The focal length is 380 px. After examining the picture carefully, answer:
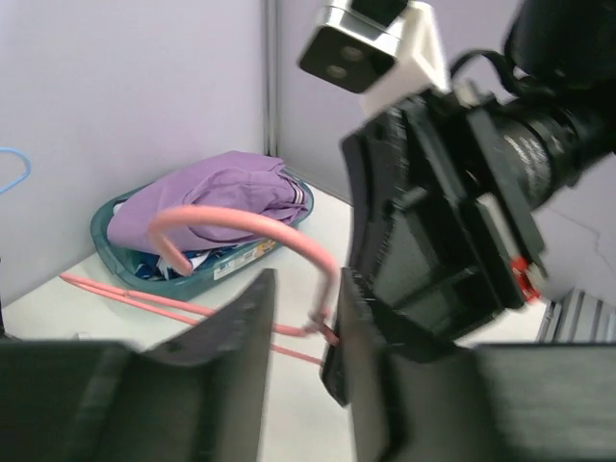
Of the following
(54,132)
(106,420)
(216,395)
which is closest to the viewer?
(106,420)

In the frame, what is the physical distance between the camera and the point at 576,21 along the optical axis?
16.5 cm

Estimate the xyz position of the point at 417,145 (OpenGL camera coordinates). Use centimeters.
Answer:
(4.2, 3.5, -15.0)

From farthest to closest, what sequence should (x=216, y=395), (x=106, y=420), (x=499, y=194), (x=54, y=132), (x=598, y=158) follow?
1. (x=54, y=132)
2. (x=598, y=158)
3. (x=499, y=194)
4. (x=216, y=395)
5. (x=106, y=420)

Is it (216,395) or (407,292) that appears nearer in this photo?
(216,395)

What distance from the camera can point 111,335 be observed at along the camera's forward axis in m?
0.57

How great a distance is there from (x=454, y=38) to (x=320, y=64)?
20.66 inches

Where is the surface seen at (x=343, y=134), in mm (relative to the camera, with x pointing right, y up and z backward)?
(71, 223, -842)

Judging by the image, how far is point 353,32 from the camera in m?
0.17

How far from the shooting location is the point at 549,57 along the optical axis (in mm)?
177

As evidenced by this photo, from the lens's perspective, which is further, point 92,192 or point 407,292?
point 92,192

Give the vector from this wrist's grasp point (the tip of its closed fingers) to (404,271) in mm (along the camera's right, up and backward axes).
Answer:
(40, 2, -3)

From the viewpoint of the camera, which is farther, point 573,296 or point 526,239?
point 573,296

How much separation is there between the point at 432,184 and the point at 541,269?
0.06 metres

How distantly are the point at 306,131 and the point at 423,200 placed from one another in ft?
2.57

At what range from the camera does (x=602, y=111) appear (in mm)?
181

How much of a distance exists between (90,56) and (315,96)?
17.44 inches

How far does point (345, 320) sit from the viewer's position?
12.0 cm

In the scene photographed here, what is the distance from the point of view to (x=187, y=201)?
512 millimetres

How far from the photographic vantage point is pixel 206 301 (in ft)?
2.06

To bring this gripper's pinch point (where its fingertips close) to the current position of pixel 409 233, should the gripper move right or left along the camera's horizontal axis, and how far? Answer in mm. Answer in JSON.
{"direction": "right", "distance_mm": 42}

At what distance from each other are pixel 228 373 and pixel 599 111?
21.0cm

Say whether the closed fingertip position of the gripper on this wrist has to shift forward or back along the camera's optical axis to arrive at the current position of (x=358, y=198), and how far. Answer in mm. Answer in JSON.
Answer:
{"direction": "forward", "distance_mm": 30}

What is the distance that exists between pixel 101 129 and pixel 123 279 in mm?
246

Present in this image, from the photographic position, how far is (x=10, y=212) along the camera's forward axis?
0.54 metres

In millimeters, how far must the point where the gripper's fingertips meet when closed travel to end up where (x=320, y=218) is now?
662

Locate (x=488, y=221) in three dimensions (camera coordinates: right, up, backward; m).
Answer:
(0.069, 0.005, -0.146)
